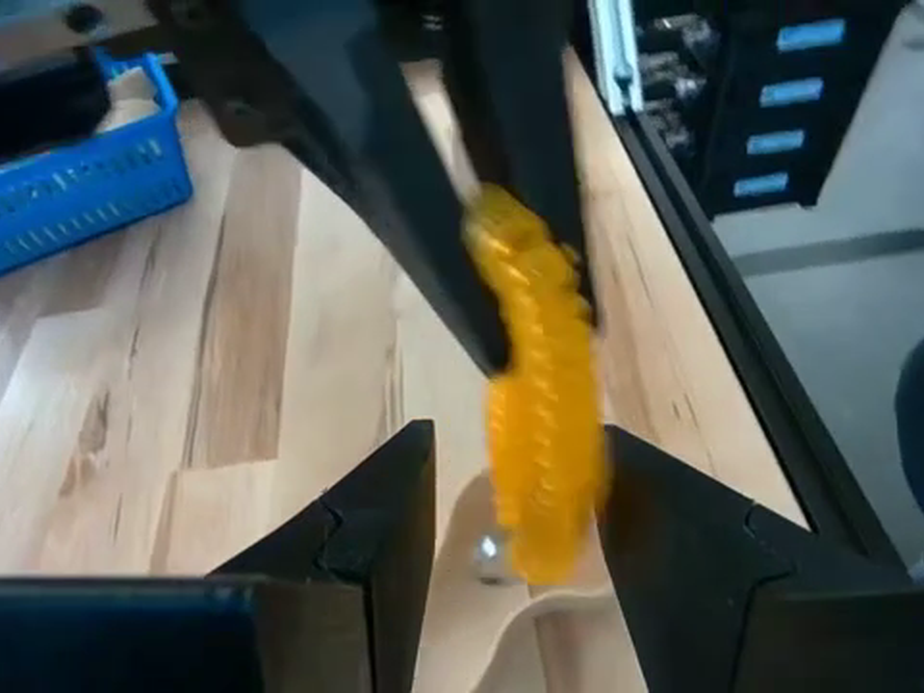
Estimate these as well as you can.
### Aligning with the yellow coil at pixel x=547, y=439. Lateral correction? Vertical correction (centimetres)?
right by 0.4cm; up by 1.1cm

